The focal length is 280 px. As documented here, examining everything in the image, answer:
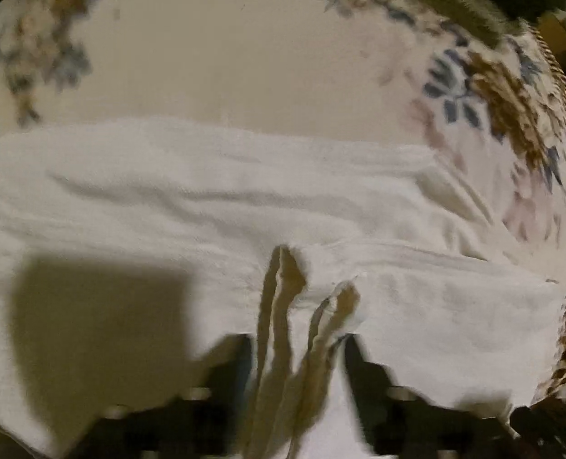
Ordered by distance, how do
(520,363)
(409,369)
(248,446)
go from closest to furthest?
1. (248,446)
2. (409,369)
3. (520,363)

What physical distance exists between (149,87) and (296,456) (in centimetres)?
22.1

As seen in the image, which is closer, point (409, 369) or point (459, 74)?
point (409, 369)

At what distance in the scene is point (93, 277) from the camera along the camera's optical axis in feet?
0.37

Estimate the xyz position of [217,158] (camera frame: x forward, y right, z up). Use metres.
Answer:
(0.129, -0.031, 0.035)

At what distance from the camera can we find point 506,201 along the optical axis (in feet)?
0.58

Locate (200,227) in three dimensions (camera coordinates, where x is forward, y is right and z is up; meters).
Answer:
(0.128, -0.039, 0.002)

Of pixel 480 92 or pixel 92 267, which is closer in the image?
pixel 92 267

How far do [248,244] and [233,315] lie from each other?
0.04 metres

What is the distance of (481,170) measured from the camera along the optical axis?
0.564 feet

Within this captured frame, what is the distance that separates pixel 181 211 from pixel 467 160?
0.639 feet

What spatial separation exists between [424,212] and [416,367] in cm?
10.0

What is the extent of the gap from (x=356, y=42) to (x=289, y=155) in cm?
11.2

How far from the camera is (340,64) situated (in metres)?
0.16

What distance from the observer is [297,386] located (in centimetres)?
11.8

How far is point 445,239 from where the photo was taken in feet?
0.53

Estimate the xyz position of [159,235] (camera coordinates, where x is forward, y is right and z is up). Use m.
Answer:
(0.123, -0.059, -0.001)

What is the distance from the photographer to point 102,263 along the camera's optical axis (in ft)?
0.37

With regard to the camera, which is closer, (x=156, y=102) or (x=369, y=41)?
(x=156, y=102)

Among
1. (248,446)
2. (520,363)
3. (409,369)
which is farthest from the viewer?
(520,363)

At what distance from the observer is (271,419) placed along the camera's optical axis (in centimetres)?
11.4

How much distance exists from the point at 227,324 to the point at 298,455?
84 millimetres

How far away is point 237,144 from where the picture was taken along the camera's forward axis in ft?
0.44
